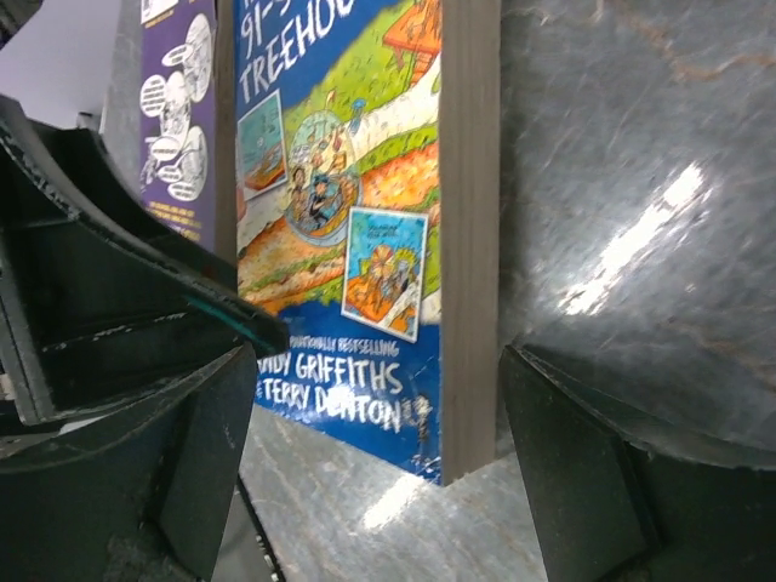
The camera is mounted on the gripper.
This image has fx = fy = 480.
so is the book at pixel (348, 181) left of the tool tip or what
yes
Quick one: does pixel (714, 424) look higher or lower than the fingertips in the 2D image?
lower
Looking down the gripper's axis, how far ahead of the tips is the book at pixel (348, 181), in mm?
54 mm
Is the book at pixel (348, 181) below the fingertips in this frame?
no
